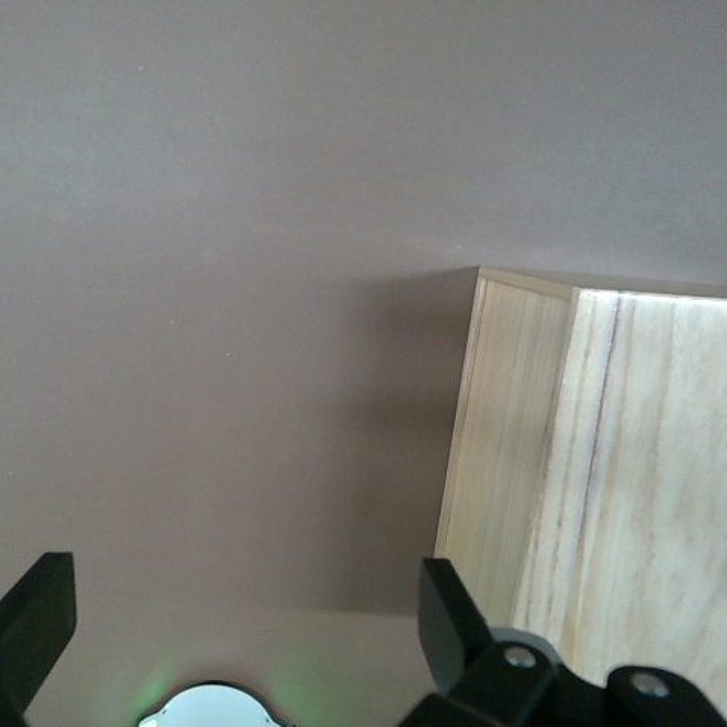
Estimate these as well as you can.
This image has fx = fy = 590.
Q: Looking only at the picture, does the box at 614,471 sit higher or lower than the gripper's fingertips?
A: The box at 614,471 is higher in the picture.
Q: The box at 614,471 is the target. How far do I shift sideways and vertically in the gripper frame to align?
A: Go 0.247 meters to the right and 0.034 meters down.
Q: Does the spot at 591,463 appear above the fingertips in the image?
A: Yes.
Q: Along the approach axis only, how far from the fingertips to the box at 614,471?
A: Looks like 0.255 meters.
